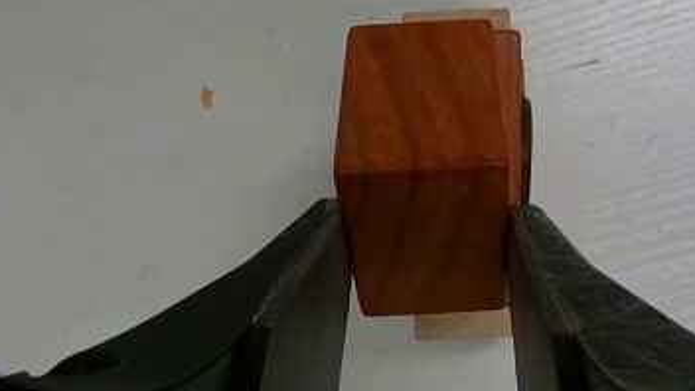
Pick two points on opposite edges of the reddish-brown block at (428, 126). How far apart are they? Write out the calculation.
Actual span ≈ 5.8 cm
Endpoints: (428, 22), (428, 314)
Span in the image = 314 - 22 = 292 px
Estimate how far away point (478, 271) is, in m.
0.145
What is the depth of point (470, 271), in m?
0.145
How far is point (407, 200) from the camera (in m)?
0.133
